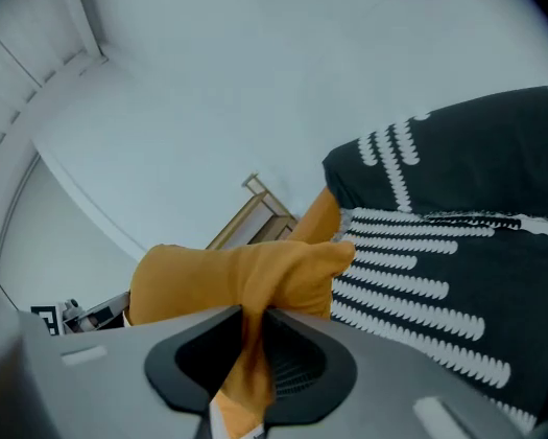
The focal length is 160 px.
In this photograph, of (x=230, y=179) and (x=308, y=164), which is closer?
(x=308, y=164)

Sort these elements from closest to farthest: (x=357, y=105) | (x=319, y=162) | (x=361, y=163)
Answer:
(x=357, y=105)
(x=361, y=163)
(x=319, y=162)

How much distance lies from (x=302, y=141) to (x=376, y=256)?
55.2 centimetres

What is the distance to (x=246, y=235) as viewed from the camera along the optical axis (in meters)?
1.21

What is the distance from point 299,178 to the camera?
0.91 meters

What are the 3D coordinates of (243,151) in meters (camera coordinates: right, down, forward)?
(-0.199, -0.470, 1.034)

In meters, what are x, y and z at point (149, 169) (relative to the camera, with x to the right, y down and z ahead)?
(-0.861, -0.373, 0.906)

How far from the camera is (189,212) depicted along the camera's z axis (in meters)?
1.03

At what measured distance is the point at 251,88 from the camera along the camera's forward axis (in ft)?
1.88

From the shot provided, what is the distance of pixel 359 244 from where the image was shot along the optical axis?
0.53 meters

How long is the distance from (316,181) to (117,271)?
1.64 metres

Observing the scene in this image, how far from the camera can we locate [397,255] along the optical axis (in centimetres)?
41.0

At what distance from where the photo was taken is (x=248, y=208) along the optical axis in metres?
0.93

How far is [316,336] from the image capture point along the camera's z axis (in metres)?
0.07

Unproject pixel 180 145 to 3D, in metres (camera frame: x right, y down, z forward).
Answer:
(-0.662, -0.549, 0.985)

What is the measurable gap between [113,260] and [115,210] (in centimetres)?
46.1

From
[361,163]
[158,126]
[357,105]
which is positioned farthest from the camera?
[158,126]

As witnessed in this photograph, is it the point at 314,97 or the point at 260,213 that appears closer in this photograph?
the point at 314,97

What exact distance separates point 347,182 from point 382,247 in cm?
28.1

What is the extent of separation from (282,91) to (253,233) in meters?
0.94

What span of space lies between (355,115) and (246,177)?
2.851 feet

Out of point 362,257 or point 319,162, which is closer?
point 362,257

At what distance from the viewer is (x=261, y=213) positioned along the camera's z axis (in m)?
1.24
